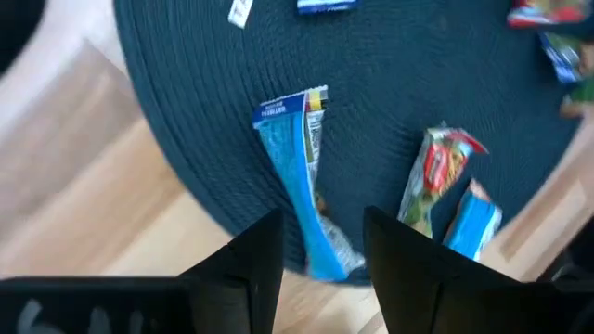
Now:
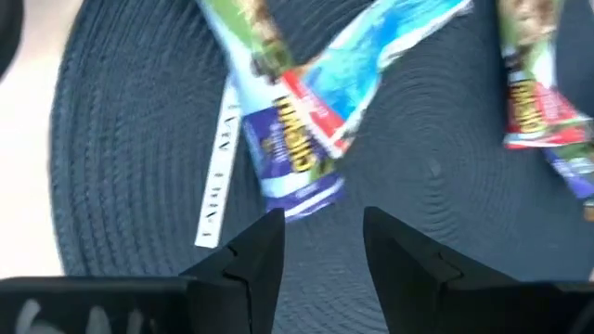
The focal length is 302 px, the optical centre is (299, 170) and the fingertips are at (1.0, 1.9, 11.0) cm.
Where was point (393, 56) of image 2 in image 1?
out of view
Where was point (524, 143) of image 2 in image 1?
[526, 17]
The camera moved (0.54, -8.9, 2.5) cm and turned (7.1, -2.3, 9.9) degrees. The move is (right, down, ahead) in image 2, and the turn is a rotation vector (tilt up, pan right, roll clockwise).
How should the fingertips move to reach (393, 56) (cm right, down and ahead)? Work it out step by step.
In image 1: out of view, so can't triangulate
Depth by eye ≈ 14.7 cm
Right of the camera = (x - centre x) · depth / focal length = (393 - 299) · 14.7 / 302 = 4.6 cm
Down from the camera = (y - centre y) · depth / focal length = (56 - 170) · 14.7 / 302 = -5.5 cm
Offset = (right, down, depth) - fingertips = (4.6, -5.5, 14.7) - (1.0, 1.9, 11.0) = (3.6, -7.4, 3.7) cm
Between the fingers? no
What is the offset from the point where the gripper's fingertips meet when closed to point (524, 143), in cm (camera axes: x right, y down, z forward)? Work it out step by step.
In image 1: (526, 17)
Lens distortion: small
Corrected for the turn = (526, 17) rotated by (-7.1, 2.3, -9.9) degrees = (505, 22)
Parallax in y = 22 - 143 = -121 px
Pixels from centre = 22 - 170 = -148 px
Depth = (focal length · move down - pixels from centre · move ahead) / parallax = (302 · (-8.9) - (-148) · 2.5) / (-121) = (-2687.8 - (-370)) / (-121) = -2317.8 / (-121) = 19.2 cm
Right of the camera ≈ 14.6 cm
Down from the camera ≈ -1.7 cm
Offset = (right, down, depth) - fingertips = (14.6, -1.7, 19.2) - (1.0, 1.9, 11.0) = (13.6, -3.6, 8.2) cm
Between the fingers? no
